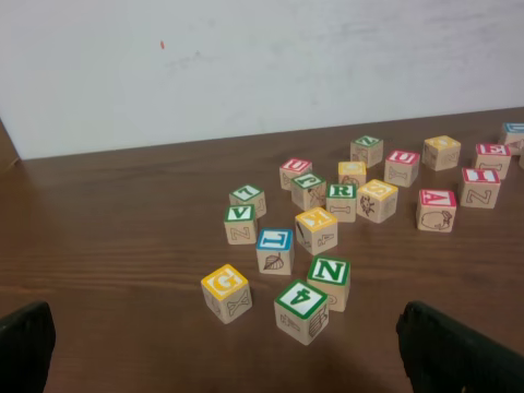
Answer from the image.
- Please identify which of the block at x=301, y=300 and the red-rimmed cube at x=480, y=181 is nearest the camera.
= block
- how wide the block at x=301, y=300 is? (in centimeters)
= 4.2
